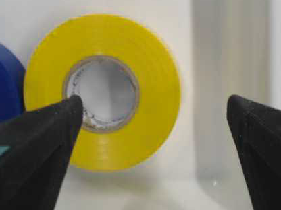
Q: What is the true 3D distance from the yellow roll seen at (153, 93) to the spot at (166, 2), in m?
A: That's roughly 0.047 meters.
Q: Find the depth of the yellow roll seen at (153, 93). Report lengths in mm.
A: Somewhere near 201 millimeters.
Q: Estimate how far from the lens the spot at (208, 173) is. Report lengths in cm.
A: Roughly 22.2 centimeters from the viewpoint.
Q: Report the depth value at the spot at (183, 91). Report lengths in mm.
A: 218 millimeters.
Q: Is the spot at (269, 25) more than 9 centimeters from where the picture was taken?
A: yes
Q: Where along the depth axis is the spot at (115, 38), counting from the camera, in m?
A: It's 0.200 meters away.
